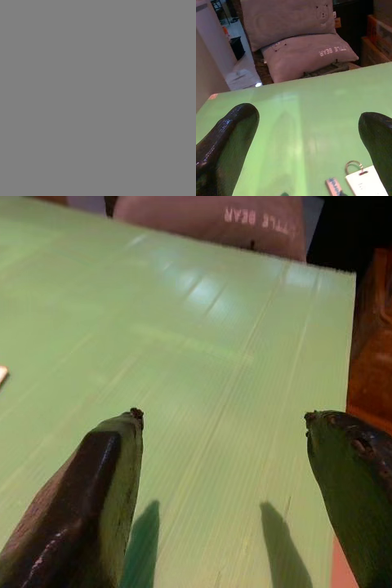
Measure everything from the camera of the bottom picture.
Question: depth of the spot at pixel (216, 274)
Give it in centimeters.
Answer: 35.3 centimeters

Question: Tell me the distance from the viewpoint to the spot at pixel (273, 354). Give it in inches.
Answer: 10.1 inches

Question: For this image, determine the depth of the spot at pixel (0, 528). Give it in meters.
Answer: 0.149 meters

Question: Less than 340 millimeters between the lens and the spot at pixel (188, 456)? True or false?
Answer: true

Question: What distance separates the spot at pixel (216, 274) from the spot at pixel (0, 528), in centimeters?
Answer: 29.9 centimeters

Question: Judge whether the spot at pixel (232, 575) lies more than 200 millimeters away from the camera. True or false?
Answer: false

